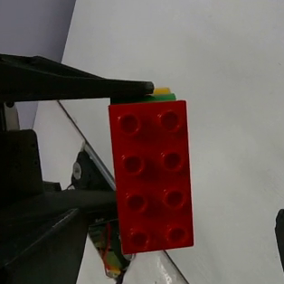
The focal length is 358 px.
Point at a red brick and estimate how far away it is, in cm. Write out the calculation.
Location: (151, 178)
Endpoints: (147, 102), (156, 249)
Apparent size = √((156 - 147)² + (249 - 102)²) = 147 px
Real size ≈ 6.2 cm
Distance from the camera = focal length · real size / apparent size = 358 · 6.2 / 147 = 15.1 cm
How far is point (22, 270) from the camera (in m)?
0.092
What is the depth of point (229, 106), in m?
0.364
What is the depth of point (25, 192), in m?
0.200
